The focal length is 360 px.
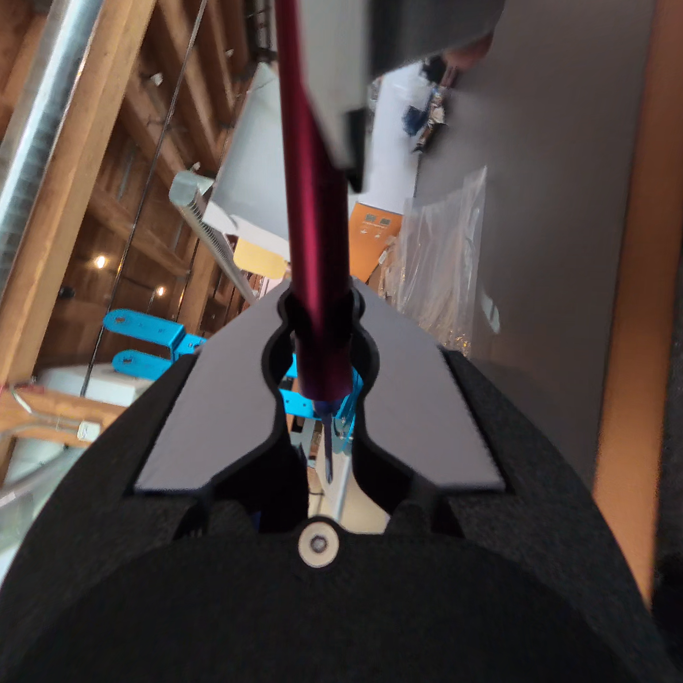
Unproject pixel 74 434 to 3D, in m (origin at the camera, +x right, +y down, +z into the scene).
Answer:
(-1.947, 0.656, 2.548)

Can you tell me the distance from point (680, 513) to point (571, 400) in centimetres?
96.7

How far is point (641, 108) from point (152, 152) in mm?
5748

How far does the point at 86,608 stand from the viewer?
0.047 metres

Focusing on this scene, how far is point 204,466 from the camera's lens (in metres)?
0.067

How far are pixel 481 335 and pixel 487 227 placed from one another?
9.7 cm

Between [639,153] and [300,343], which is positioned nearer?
[300,343]

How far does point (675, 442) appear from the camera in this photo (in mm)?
903

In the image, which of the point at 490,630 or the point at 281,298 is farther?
the point at 281,298

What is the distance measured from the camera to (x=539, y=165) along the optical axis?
247 millimetres

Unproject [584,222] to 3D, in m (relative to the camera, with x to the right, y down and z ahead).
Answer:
(0.132, -0.067, 0.198)

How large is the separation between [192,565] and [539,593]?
4.7cm

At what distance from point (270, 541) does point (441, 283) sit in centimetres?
34.4

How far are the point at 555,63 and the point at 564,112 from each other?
5.6 centimetres

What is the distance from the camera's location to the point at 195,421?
0.245 feet

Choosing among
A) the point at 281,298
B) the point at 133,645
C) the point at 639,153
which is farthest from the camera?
the point at 639,153

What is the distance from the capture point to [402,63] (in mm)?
116

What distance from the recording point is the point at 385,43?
0.113 meters

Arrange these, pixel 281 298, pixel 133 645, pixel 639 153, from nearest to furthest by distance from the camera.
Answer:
pixel 133 645, pixel 281 298, pixel 639 153

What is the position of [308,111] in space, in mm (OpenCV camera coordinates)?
(-10, -65, 94)

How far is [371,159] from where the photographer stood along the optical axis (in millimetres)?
541

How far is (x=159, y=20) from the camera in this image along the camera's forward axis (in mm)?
3775
